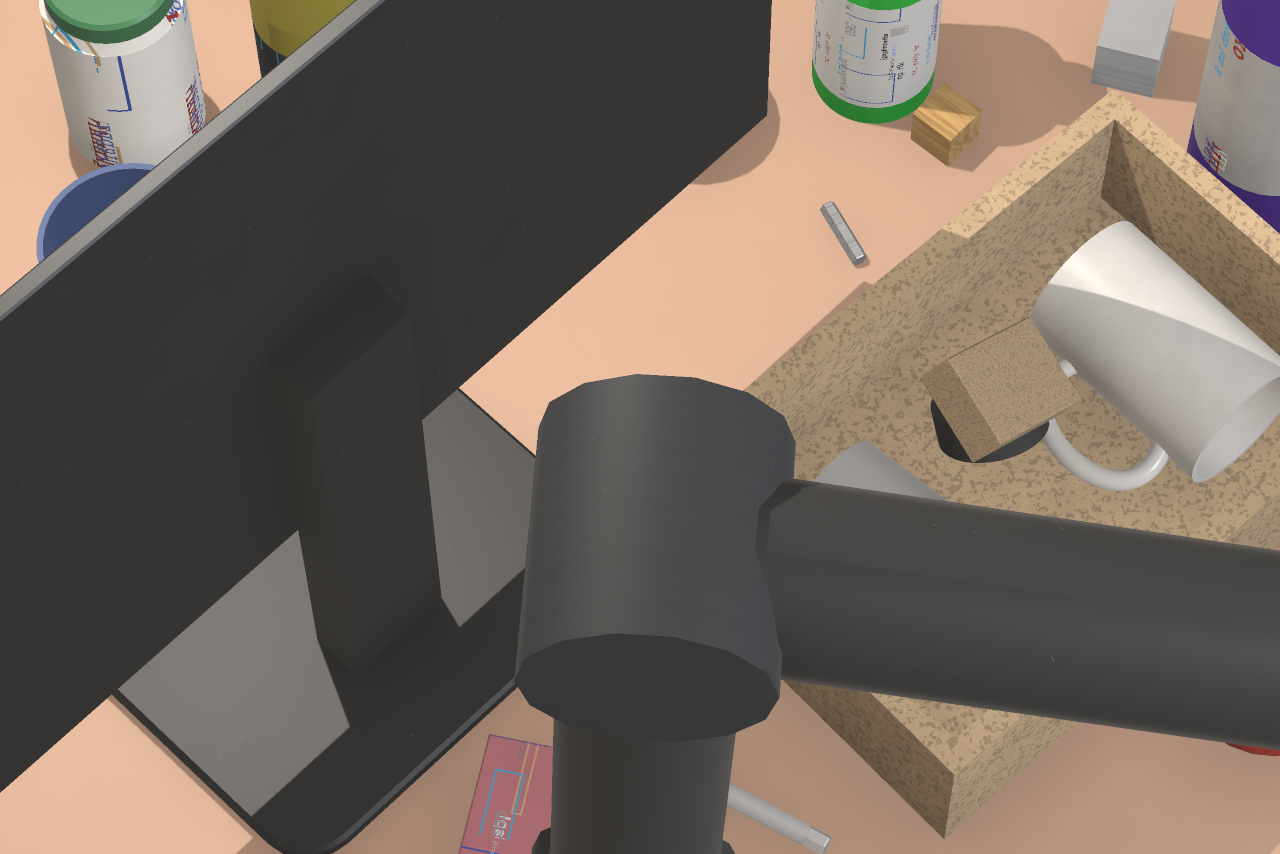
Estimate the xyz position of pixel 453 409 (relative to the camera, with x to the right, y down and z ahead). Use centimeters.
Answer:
(-8.8, -0.8, 197.4)

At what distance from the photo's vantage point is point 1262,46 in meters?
1.89

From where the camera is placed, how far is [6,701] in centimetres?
170.9

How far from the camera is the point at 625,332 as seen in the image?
2.00 metres

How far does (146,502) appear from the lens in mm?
1685

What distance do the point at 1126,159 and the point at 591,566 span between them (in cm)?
75.1

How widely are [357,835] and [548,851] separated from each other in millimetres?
240

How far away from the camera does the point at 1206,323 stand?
1924 mm

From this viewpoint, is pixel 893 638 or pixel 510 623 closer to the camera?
pixel 893 638

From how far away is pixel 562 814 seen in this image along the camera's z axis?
1.49 metres

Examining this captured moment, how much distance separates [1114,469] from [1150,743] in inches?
5.13

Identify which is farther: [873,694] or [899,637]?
[873,694]

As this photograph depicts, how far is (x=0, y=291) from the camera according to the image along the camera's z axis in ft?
6.61

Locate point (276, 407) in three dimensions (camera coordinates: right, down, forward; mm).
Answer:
(-149, -8, 1719)

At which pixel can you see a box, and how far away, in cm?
[1000, 388], 187.9 cm

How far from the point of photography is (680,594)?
128.8 centimetres

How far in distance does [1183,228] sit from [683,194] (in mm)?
243

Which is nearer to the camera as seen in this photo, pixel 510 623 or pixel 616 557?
pixel 616 557
